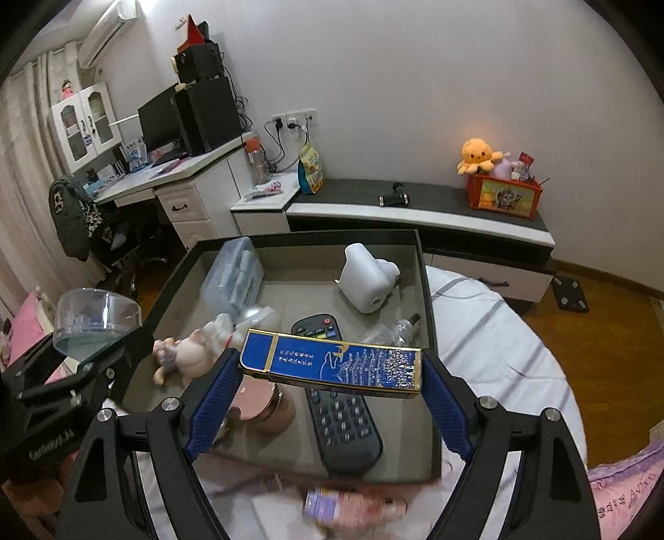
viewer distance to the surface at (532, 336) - 19.6 centimeters
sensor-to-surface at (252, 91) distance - 101.3 centimeters
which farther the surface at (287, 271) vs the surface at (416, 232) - The surface at (287, 271)
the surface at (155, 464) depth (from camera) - 4.1 centimeters
